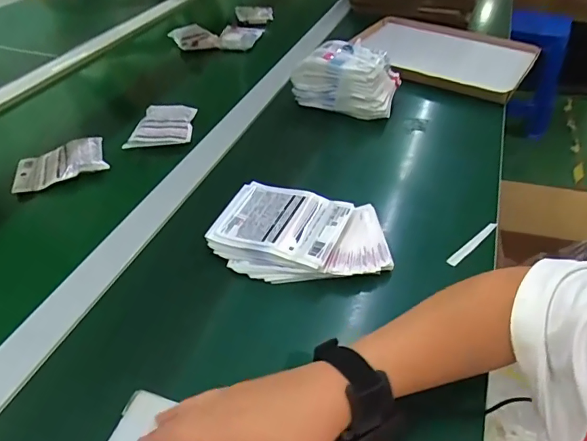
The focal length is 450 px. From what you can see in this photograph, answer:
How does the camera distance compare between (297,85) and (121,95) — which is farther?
(121,95)

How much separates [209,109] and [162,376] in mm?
1133

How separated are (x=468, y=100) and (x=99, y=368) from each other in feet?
2.53

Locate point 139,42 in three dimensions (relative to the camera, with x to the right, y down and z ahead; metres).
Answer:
(-0.468, -0.542, 1.375)

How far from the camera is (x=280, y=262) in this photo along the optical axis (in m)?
0.50

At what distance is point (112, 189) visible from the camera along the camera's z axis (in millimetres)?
680

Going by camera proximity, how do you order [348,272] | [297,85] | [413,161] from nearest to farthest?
[348,272]
[297,85]
[413,161]

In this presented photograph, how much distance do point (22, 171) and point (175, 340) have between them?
347 mm

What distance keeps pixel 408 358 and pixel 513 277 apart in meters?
0.12

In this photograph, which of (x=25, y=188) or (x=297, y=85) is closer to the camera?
(x=25, y=188)

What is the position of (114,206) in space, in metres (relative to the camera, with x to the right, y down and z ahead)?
(-0.276, -0.021, 0.697)

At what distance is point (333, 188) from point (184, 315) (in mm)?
519

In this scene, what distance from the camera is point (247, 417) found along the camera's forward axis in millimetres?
315

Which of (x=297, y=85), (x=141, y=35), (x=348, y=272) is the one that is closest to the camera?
(x=348, y=272)

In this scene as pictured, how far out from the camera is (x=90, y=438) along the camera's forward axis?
59.5cm

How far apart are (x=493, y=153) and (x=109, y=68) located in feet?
4.05

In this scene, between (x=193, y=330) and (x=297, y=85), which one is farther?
(x=297, y=85)

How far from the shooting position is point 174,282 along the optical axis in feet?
1.93

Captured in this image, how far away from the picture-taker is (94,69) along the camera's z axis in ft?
4.94

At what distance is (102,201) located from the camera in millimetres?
689

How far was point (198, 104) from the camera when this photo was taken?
1558 mm

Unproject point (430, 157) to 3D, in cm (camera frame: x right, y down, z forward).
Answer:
(25.9, -12.0, 85.3)

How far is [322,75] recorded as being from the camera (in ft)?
2.47
